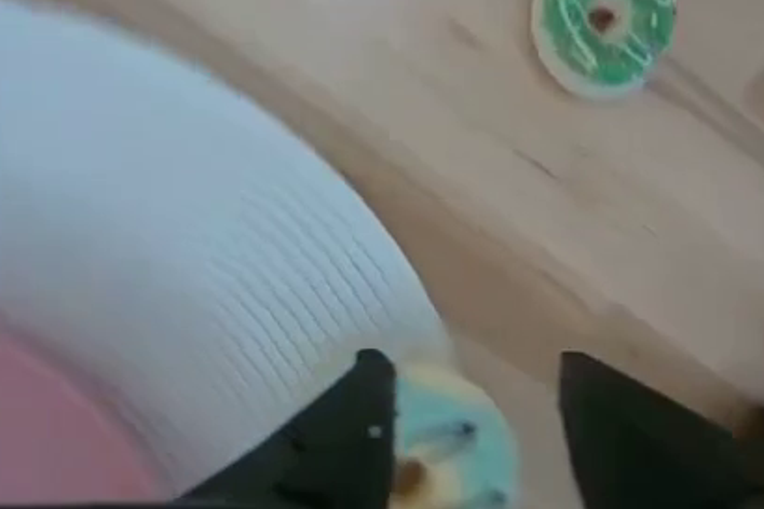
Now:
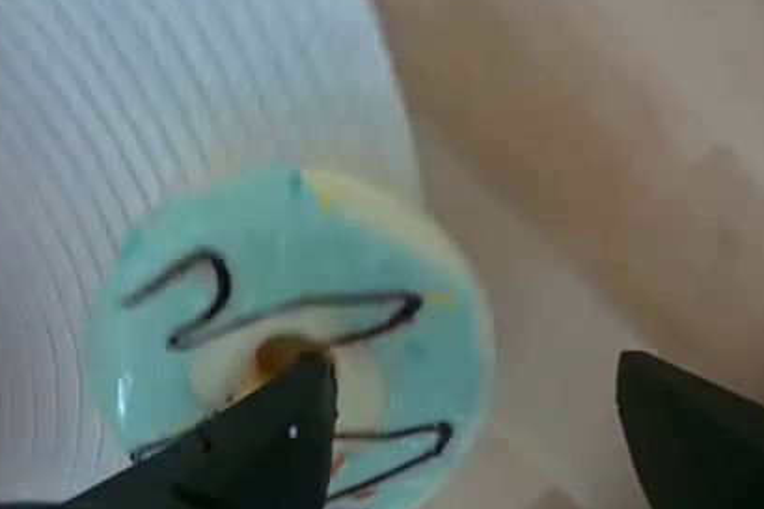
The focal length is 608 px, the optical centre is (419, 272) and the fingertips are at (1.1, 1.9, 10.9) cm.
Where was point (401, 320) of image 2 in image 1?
[466, 441]
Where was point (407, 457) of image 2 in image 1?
out of view
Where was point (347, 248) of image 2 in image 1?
[431, 405]
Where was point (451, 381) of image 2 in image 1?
[498, 472]
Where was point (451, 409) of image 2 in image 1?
[501, 487]
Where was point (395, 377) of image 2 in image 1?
[466, 475]
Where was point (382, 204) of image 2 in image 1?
[442, 375]
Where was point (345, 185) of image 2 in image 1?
[422, 370]
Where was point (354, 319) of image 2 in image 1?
[443, 446]
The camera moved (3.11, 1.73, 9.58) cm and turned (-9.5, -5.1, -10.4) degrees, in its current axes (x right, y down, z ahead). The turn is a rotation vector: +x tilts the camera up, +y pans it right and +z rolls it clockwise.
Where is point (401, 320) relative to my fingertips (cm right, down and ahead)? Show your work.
Same point in image 1: (466, 441)
Lens distortion: small
With the camera's turn undone = (466, 441) rotated by (9.5, 5.1, 10.4) degrees = (497, 348)
Parallax in x = 497 - 401 = 96 px
Pixels from centre = 497 - 419 = 78 px
Depth = (focal length × move right - pixels from centre × move ahead) / parallax = (608 × 3.11 - 78 × 9.58) / 96 = (1890.88 - 747.24) / 96 = 1143.64 / 96 = 11.9 cm
Right of the camera = (x - centre x) × depth / focal length = (401 - 419) × 11.9 / 608 = -0.4 cm
Down from the camera = (y - centre y) × depth / focal length = (320 - 272) × 11.9 / 608 = 0.9 cm
Offset = (right, down, depth) - fingertips = (-0.4, 0.9, 11.9) - (1.1, 1.9, 10.9) = (-1.5, -1.0, 1.0) cm
Between the fingers? maybe
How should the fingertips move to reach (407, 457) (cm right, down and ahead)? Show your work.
Same point in image 1: out of view, so can't triangulate
Estimated depth ≈ 12.8 cm
Right of the camera = (x - centre x) × depth / focal length = (407 - 419) × 12.8 / 608 = -0.3 cm
Down from the camera = (y - centre y) × depth / focal length = (457 - 272) × 12.8 / 608 = 3.9 cm
Offset = (right, down, depth) - fingertips = (-0.3, 3.9, 12.8) - (1.1, 1.9, 10.9) = (-1.4, 2.0, 1.9) cm
Between the fingers? no
